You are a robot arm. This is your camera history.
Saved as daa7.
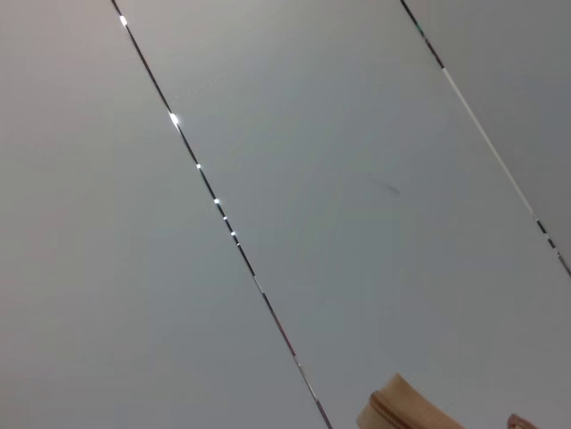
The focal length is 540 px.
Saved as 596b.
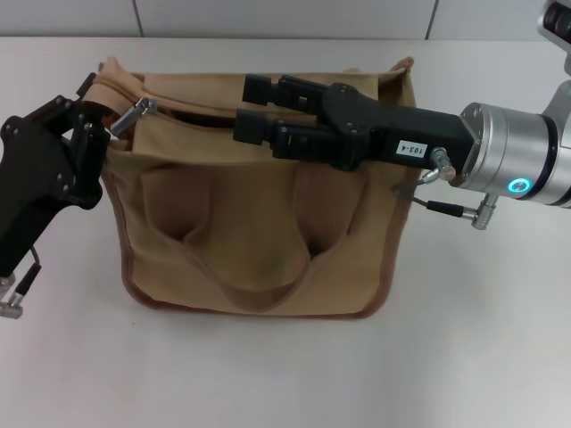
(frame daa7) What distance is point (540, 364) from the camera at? 0.770 m
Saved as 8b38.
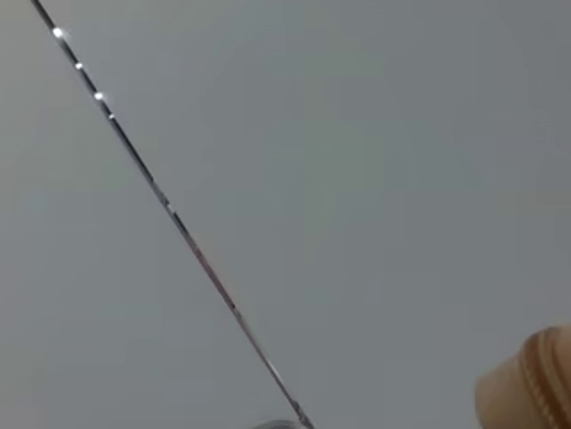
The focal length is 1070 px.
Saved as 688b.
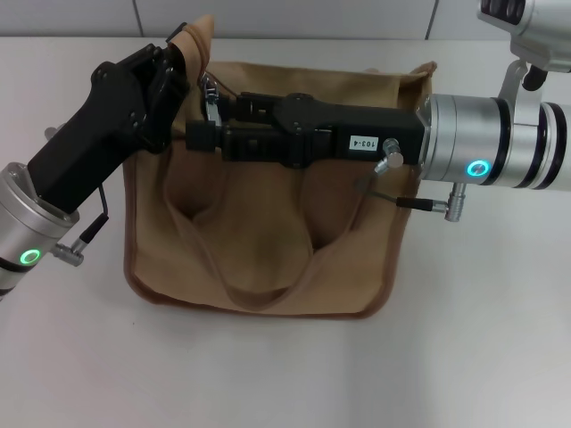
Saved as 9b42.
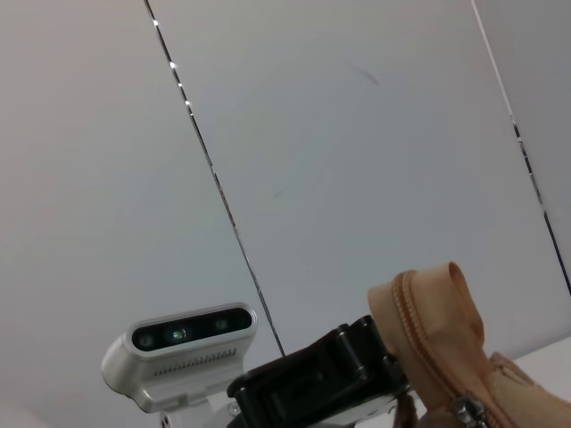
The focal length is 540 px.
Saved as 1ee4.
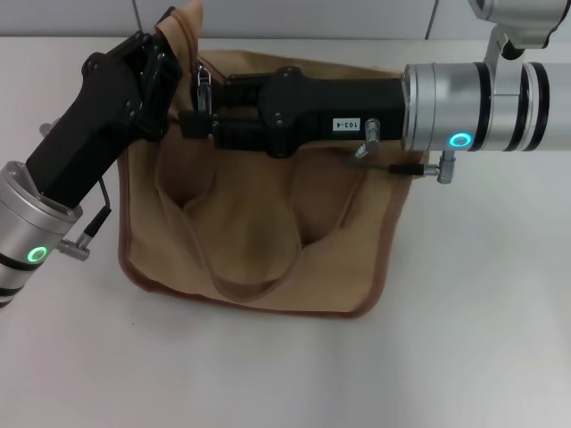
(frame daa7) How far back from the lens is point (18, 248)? 0.755 m
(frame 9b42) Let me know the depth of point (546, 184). 0.754 m
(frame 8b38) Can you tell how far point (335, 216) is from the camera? 0.740 m
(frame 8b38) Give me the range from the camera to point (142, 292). 0.727 m
